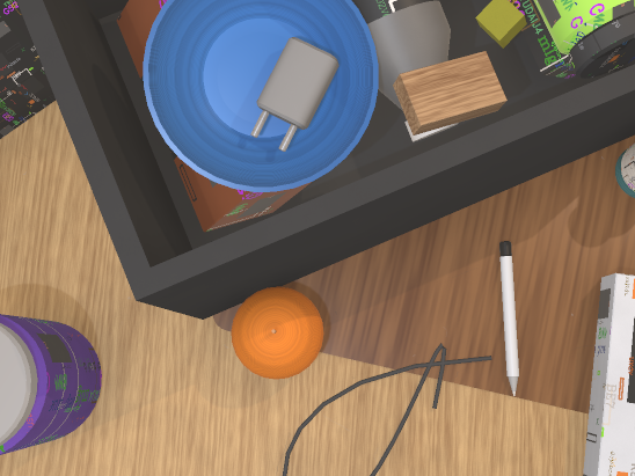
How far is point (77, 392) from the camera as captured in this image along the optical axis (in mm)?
615

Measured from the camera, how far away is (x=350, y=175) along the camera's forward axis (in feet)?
2.266

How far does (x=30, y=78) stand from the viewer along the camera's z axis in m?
0.654

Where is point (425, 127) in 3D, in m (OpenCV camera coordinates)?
(0.063, -0.064, 0.520)

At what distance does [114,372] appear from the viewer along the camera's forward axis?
681 mm

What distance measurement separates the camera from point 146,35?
2.122 feet

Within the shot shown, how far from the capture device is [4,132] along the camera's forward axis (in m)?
0.700

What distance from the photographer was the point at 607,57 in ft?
1.690

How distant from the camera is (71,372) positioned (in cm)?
60.2

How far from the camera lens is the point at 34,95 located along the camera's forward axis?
0.680 m

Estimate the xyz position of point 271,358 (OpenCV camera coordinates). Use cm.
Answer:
(-3.1, 8.2, 62.2)

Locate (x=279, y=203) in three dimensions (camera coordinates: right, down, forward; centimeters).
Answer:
(-2.7, -2.5, 66.4)
